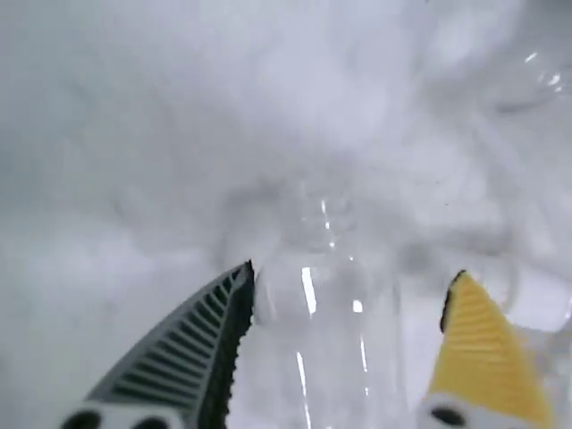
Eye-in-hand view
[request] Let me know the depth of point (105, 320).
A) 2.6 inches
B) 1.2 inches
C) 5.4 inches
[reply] C
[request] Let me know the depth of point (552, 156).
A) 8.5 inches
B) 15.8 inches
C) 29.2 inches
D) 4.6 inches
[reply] D
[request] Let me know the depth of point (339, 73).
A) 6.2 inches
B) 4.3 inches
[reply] B
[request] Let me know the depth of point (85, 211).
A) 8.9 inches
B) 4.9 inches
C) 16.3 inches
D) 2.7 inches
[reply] B
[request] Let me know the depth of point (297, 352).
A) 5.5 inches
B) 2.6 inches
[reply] A
